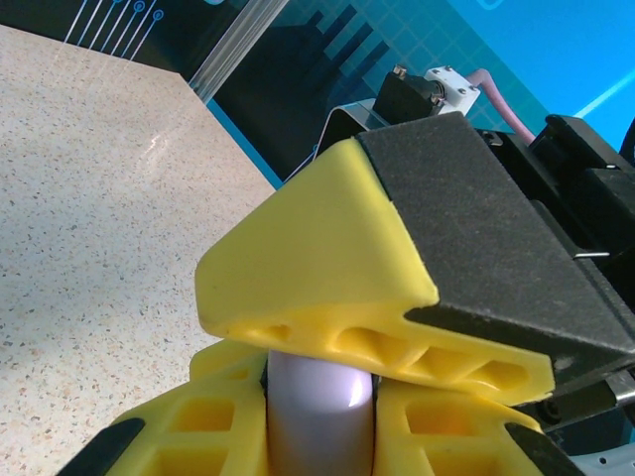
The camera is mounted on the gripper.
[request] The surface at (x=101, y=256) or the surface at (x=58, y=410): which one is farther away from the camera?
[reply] the surface at (x=101, y=256)
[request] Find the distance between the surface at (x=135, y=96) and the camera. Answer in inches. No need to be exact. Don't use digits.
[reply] twenty-two inches
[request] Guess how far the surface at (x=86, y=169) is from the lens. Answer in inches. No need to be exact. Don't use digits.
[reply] fifteen inches
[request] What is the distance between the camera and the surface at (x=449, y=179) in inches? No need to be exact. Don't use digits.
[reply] three inches
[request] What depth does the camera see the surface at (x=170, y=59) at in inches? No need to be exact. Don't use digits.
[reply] twenty-six inches
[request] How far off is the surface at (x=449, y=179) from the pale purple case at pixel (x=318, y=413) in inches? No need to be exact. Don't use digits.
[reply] two inches
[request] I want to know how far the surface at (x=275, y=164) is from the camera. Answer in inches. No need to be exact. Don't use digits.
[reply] thirty inches
